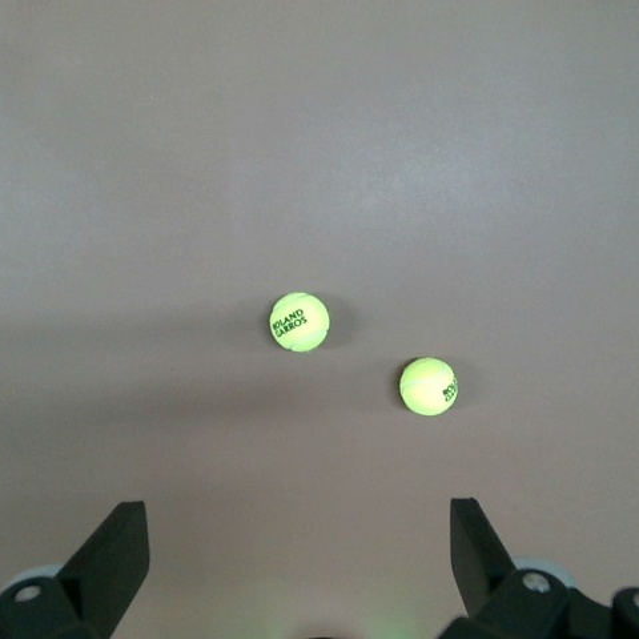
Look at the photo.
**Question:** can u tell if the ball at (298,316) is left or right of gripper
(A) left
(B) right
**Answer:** A

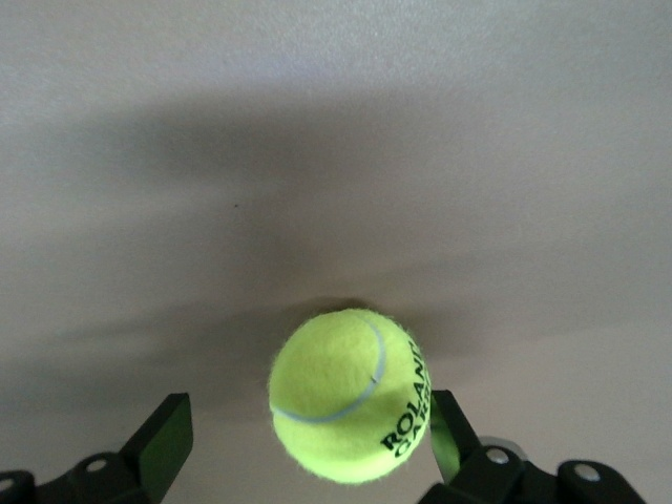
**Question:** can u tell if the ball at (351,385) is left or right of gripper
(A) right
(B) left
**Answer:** A

